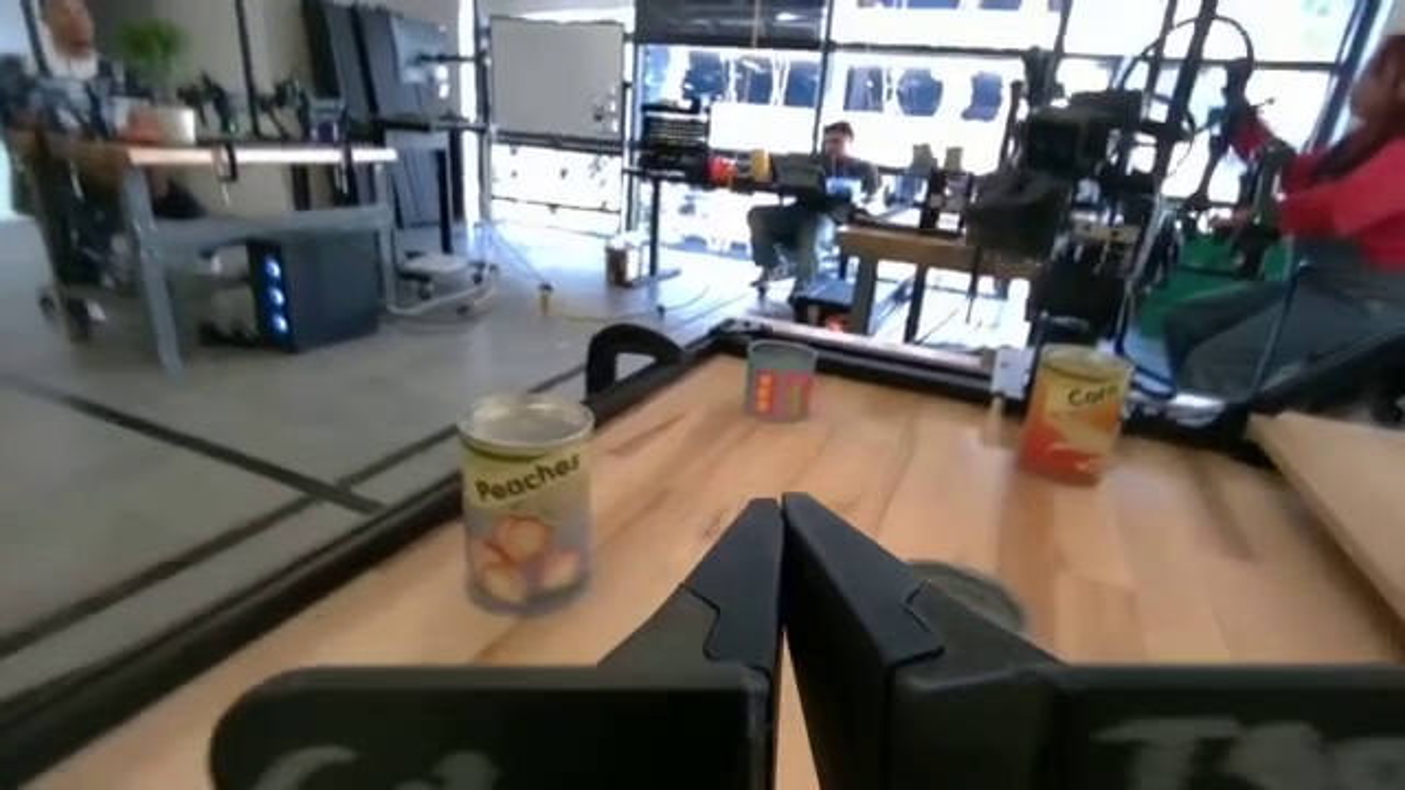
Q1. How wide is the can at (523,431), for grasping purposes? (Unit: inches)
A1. ~2.5 inches

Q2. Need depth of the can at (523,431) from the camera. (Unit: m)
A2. ~0.361 meters

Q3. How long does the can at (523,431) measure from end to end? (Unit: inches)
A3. ~4.5 inches

